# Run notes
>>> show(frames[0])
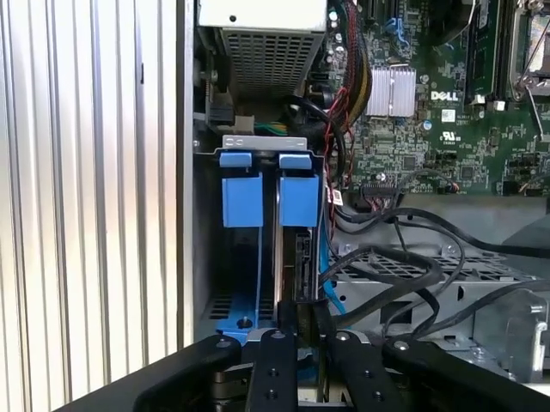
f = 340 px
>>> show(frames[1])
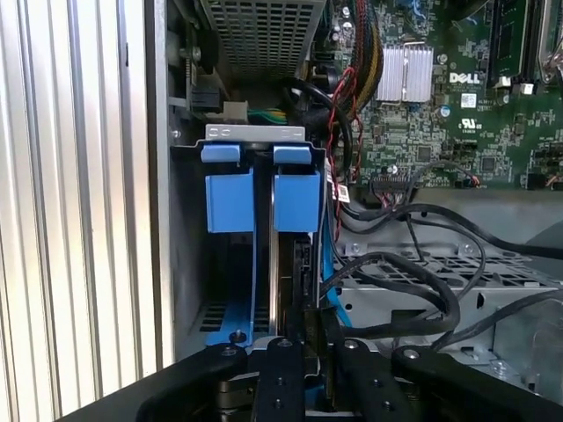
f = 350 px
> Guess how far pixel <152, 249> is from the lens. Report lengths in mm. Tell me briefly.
The camera is 314 mm from pixel <152, 249>.
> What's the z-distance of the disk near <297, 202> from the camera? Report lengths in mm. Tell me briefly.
159 mm, roughly.
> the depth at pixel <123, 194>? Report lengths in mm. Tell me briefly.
Depth: 307 mm.
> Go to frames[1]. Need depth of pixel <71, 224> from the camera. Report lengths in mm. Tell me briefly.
That's 305 mm.
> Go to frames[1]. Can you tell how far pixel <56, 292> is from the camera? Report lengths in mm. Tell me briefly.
Around 311 mm.
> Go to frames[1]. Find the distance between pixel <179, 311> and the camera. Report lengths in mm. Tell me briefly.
It's about 170 mm away.
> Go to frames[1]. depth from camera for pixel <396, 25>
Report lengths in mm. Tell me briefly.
That's 280 mm.
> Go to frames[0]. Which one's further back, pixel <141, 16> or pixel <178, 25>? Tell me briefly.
Pixel <141, 16> is further away.
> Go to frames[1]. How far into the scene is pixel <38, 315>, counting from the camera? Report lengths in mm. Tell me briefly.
About 312 mm.
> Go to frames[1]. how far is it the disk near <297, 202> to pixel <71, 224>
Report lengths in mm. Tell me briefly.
Close to 242 mm.
